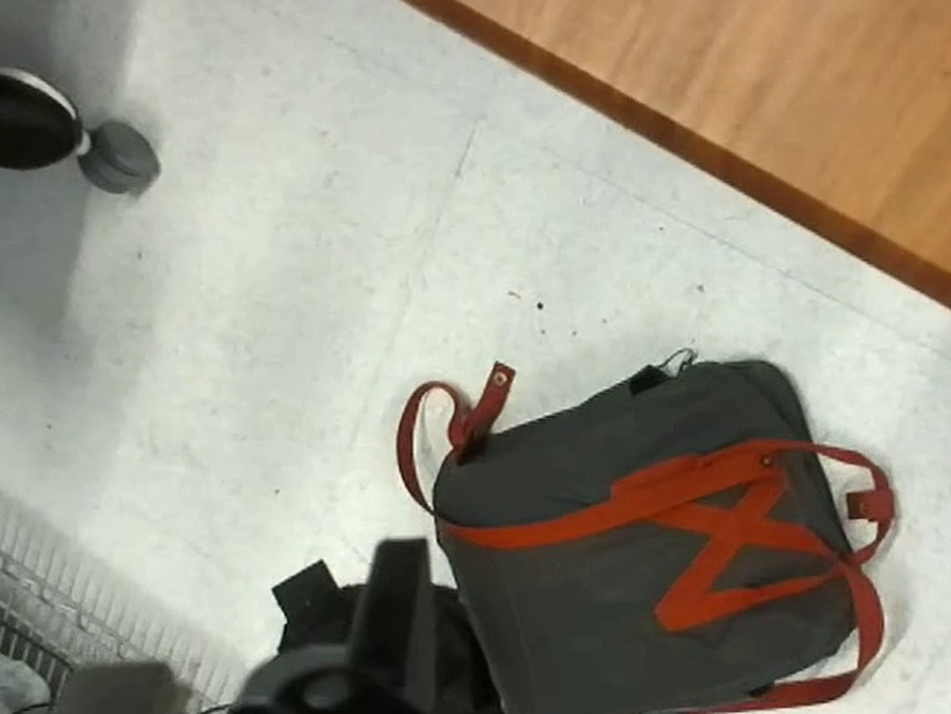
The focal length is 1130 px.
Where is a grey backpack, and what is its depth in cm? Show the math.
Position in the image: (658, 573)
Opposite edges: (450, 559), (893, 506)
Apparent size = √((893 - 450)² + (559 - 506)²) = 446 px
Physical size ≈ 40.8 cm
Distance = focal length × physical size / apparent size = 1130 × 40.8 / 446 = 103.4 cm
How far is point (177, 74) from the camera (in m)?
1.165
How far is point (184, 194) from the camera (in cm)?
119.4
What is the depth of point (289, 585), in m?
1.243
